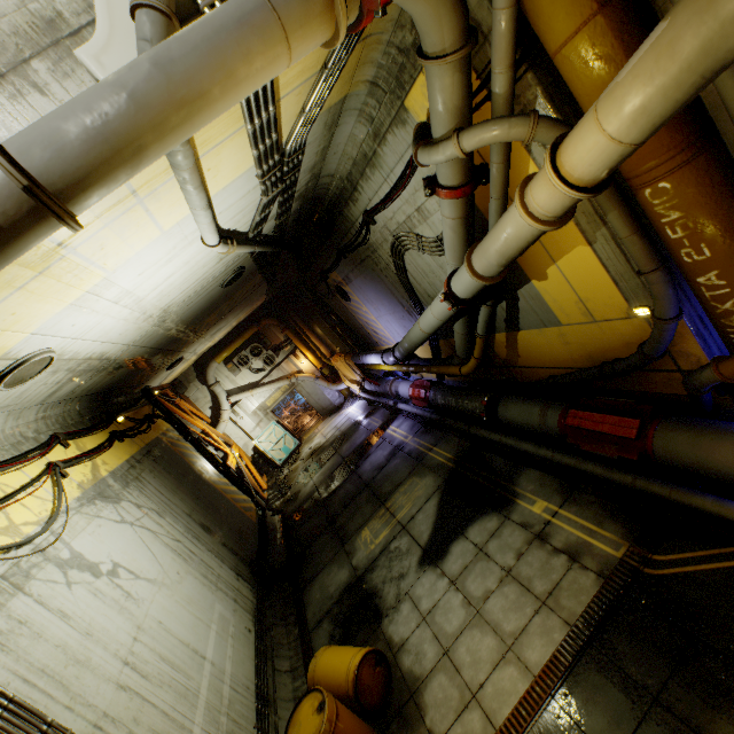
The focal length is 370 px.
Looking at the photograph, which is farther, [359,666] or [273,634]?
[273,634]

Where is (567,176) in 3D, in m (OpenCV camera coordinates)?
(1.75, -1.67, 3.21)

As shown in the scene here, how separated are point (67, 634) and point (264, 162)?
21.5 feet

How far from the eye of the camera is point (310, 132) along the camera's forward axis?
5.86 meters

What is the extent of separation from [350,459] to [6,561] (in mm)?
10209

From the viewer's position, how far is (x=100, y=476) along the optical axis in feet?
24.9

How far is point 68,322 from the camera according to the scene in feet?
16.8

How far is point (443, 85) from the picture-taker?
13.3ft

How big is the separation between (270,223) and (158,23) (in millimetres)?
5961

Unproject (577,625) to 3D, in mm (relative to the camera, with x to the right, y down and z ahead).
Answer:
(2639, 3243, 4602)

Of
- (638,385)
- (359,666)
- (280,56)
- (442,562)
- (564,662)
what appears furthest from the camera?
(442,562)

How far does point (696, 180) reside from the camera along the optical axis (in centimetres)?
347

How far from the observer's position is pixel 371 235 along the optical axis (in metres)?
9.41

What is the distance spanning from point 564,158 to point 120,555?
27.4 feet

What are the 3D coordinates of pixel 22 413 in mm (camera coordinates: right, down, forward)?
(-6225, 839, 6629)

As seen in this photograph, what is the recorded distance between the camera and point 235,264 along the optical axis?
30.1 feet

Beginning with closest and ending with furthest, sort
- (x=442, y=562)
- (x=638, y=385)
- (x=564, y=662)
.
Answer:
(x=564, y=662), (x=638, y=385), (x=442, y=562)

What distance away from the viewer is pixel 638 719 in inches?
143

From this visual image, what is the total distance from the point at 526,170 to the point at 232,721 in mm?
8881

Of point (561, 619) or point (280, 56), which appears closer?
point (280, 56)

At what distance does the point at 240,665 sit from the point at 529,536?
5547 mm

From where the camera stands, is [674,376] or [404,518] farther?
[404,518]

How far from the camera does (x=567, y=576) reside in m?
5.16
